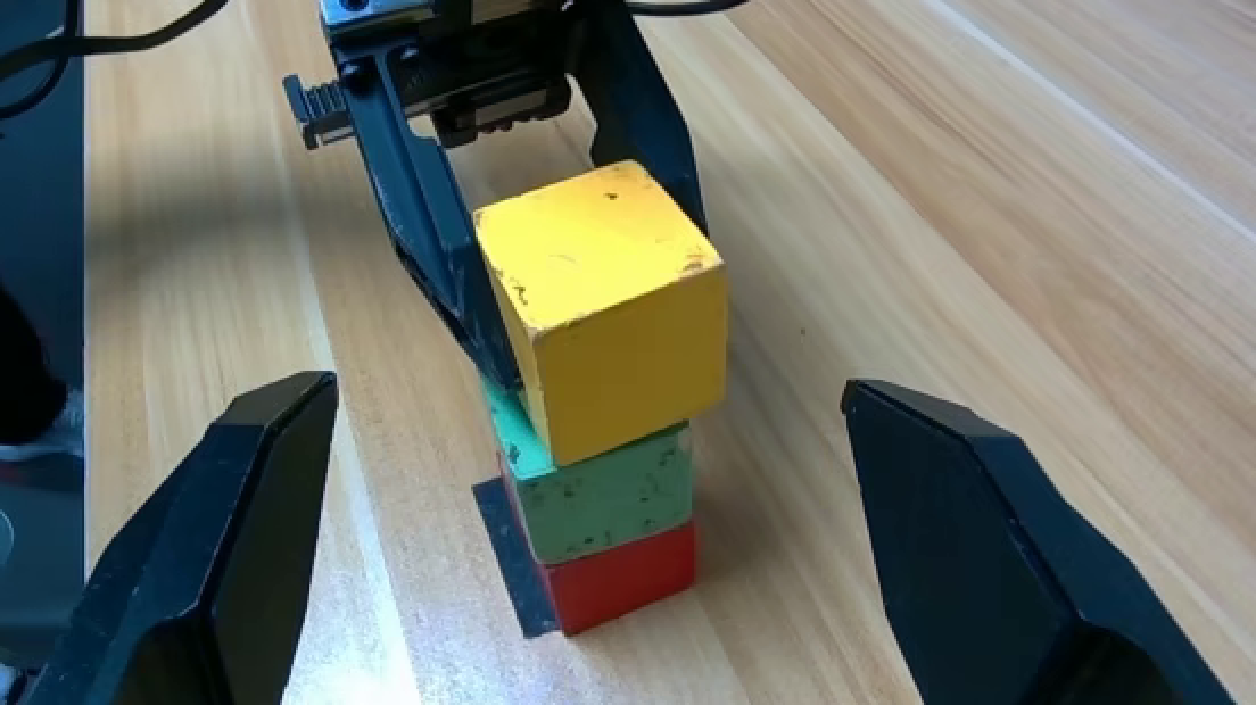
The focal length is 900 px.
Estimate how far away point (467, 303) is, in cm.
18.6
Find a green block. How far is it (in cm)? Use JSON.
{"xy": [595, 492], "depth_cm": 19.9}
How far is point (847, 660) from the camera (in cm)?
22.4
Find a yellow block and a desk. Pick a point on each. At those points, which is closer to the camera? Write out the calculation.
Yellow block: pixel (620, 351), depth ≈ 17.1 cm
Desk: pixel (824, 205), depth ≈ 33.0 cm
Compare the depths: 17.1 < 33.0
Closer: yellow block
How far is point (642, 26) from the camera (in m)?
0.424
